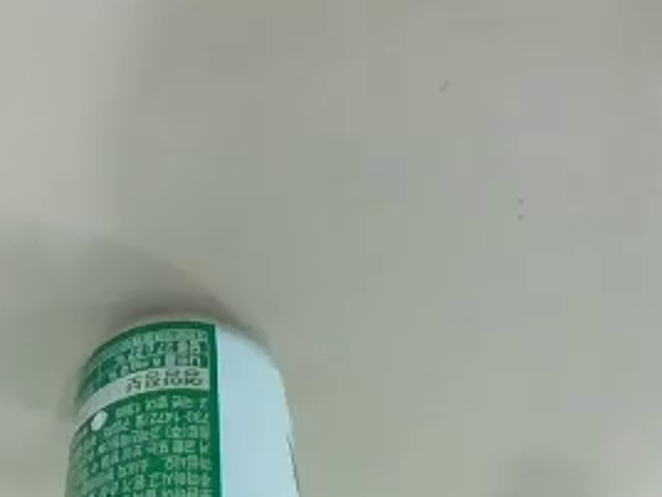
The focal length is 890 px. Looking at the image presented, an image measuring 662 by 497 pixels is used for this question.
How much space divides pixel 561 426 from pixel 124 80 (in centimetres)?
14.9

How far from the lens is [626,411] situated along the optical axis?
24.3 cm

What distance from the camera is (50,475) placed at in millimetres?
229

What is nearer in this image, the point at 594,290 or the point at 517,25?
the point at 517,25

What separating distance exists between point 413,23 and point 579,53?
39 mm

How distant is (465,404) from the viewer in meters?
0.23

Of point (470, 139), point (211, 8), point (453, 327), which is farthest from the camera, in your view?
point (453, 327)

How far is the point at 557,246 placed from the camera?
0.707 ft

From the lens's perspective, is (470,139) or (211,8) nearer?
(211,8)

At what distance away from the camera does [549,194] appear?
20.9cm

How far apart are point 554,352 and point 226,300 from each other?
8.7cm

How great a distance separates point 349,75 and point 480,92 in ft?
0.10

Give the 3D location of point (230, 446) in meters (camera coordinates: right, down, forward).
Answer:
(-0.018, 0.035, 0.155)

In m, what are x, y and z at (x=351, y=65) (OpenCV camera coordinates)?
(0.005, -0.039, 0.190)

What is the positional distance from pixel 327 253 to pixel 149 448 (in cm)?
7.4

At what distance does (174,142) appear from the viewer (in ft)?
0.63

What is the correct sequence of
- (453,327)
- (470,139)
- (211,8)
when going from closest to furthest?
(211,8) < (470,139) < (453,327)

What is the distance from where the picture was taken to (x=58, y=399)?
0.22 metres

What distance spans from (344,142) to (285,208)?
21 millimetres

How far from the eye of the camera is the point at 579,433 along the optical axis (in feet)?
0.80

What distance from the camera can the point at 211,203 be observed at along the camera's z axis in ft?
0.66

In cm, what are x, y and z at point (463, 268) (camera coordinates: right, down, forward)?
(3.2, 0.4, 21.6)

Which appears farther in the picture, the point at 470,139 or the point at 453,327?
the point at 453,327
